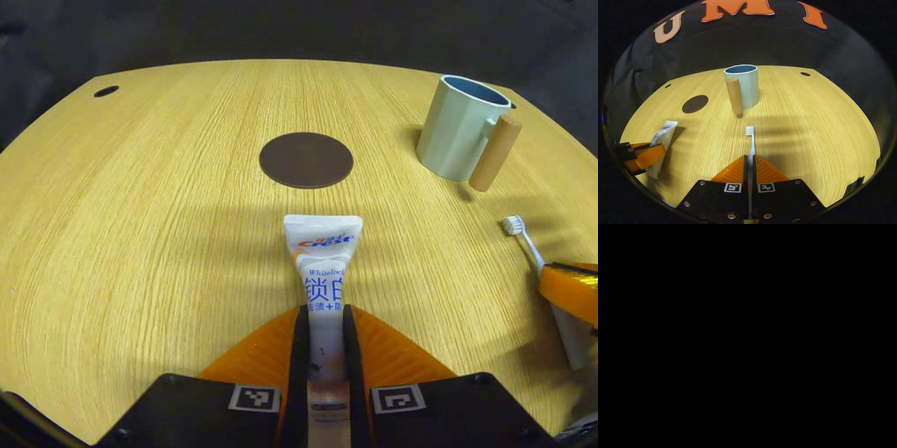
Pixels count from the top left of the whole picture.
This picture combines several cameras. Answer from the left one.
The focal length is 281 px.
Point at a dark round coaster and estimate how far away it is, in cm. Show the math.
Position in the image: (305, 160)
Edge pixels: (258, 161), (353, 161)
Size in pixels = 353 − 258 = 95 px
True size ≈ 9.2 cm
Depth = focal length × true size ÷ size in pixels = 281 × 9.2 ÷ 95 = 27.2 cm
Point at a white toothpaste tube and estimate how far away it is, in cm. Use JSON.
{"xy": [323, 256], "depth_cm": 15.3}
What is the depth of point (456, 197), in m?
0.252
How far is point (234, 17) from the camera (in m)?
0.408
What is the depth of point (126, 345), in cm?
11.9
